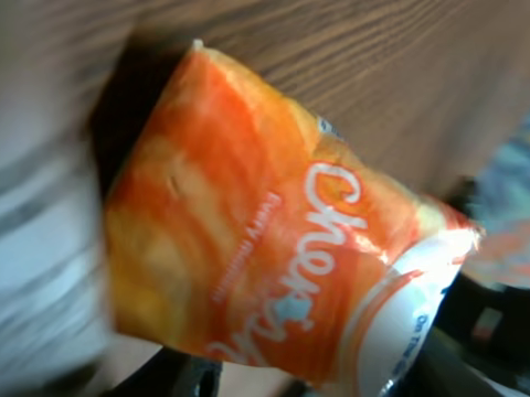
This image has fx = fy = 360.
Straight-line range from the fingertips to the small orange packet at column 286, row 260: 40 mm.
